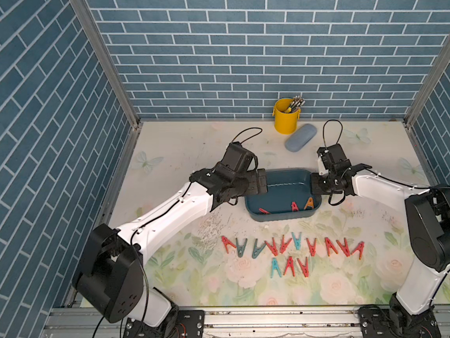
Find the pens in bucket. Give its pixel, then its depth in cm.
(297, 102), 105.9 cm
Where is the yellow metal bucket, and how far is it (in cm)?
(286, 120), 114.2 cm
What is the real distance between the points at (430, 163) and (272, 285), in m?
0.786
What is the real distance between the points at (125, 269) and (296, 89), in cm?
90.0
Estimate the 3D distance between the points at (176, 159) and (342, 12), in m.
0.774
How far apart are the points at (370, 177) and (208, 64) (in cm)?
70.5
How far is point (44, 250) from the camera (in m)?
0.748
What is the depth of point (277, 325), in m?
0.766
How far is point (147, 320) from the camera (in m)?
0.591
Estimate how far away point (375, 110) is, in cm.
124.2
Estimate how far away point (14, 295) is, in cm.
65.4
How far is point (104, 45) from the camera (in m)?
0.991
